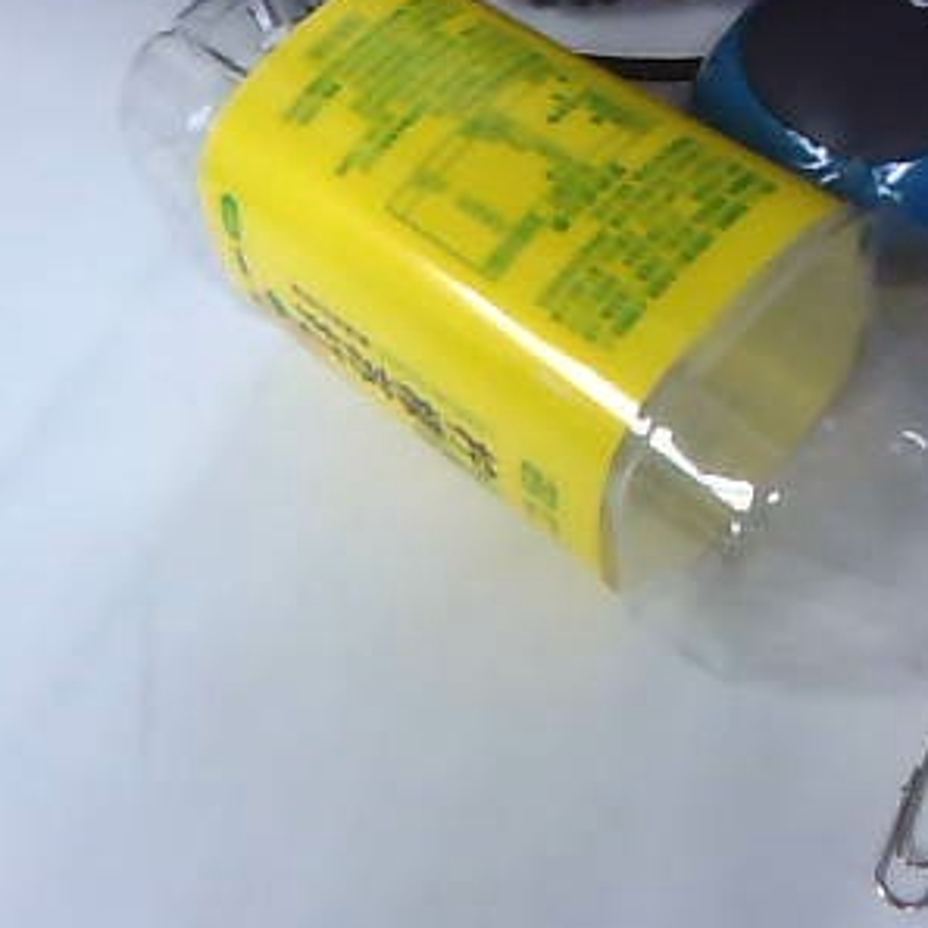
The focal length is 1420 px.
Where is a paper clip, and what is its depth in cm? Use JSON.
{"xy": [901, 863], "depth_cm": 19.9}
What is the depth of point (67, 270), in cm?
27.8
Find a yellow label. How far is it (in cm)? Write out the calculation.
Pixel: (492, 229)
Edge pixels: (376, 395), (589, 64)
Size in pixels = sqrt((589 - 376)^2 + (395 - 64)^2) = 394 px
Actual size: about 5.8 cm
Depth = focal length * actual size / size in pixels = 1420 * 5.8 / 394 = 20.9 cm
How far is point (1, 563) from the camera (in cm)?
24.9
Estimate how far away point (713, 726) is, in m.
0.21
